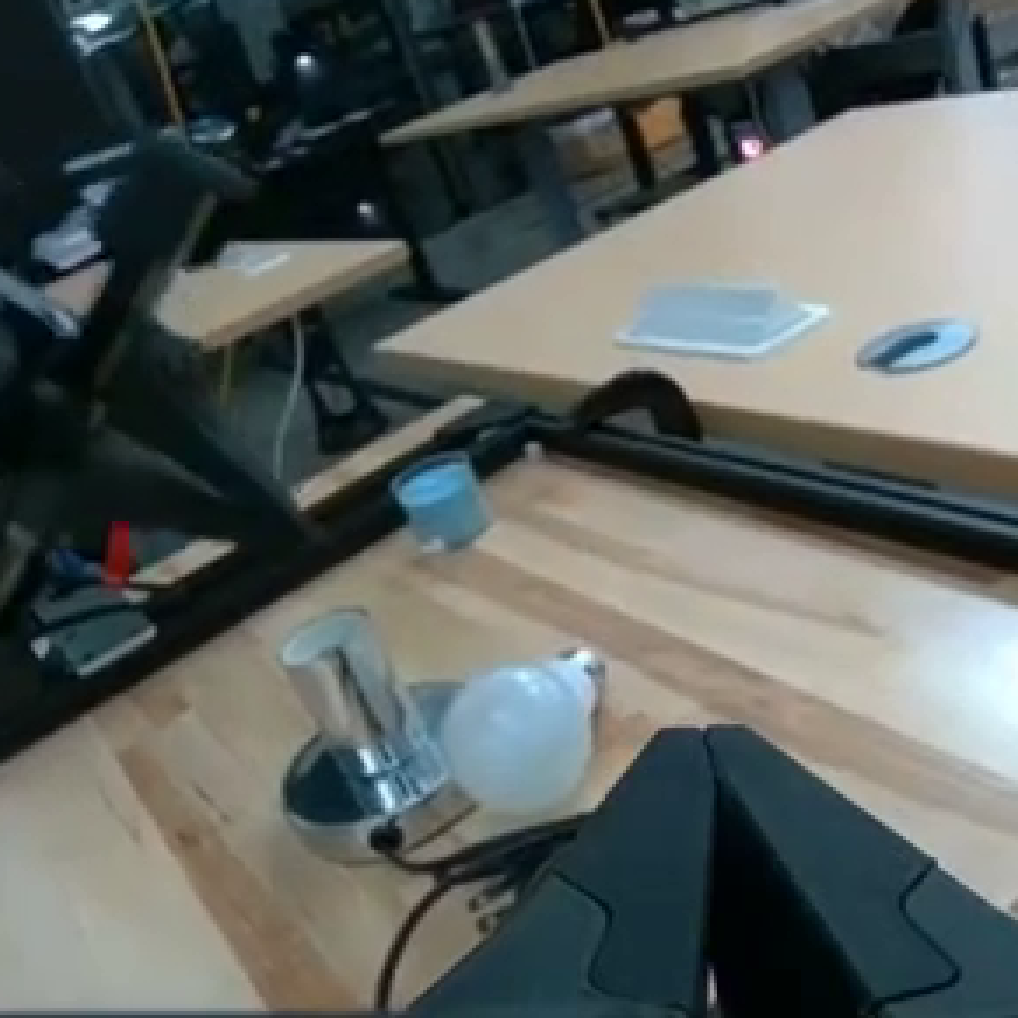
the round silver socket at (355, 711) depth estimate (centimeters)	45.8
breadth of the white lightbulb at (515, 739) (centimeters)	5.8
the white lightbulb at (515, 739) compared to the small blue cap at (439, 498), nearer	white lightbulb
